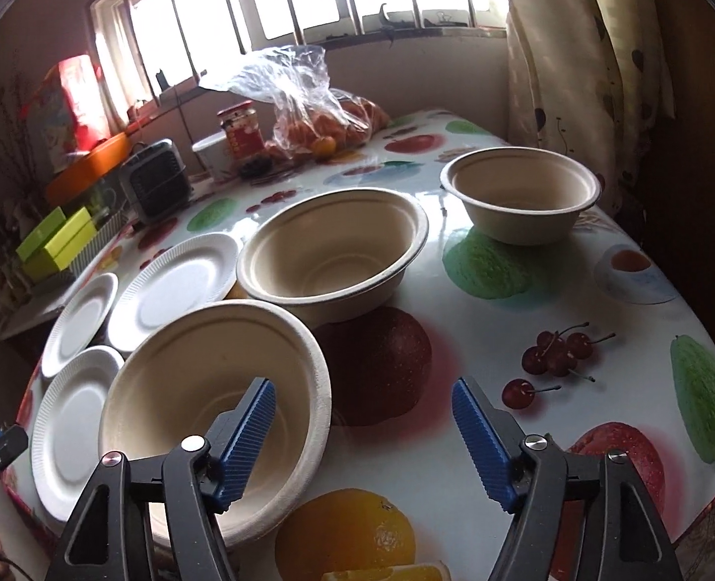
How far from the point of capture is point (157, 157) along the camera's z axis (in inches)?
16.09

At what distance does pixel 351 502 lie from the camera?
4.62 inches

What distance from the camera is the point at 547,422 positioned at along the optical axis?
122 millimetres

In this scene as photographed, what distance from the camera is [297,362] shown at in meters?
0.138

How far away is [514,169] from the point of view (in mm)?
246

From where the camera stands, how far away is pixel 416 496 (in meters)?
0.114

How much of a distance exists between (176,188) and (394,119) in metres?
0.467

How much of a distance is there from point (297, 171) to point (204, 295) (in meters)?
0.276

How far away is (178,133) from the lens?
2.116ft

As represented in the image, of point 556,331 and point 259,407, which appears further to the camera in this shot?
point 556,331

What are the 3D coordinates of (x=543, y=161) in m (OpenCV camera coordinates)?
(0.171, -0.122, 0.228)

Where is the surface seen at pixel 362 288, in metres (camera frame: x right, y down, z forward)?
(0.002, -0.001, 0.153)

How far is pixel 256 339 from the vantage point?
0.511 feet

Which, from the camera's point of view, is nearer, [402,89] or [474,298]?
[474,298]

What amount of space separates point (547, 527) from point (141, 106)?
3.406 ft

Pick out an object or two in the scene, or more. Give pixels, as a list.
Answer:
- curtain [581, 63]

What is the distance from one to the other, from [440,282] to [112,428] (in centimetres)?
22.8

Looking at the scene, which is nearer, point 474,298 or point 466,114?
point 474,298
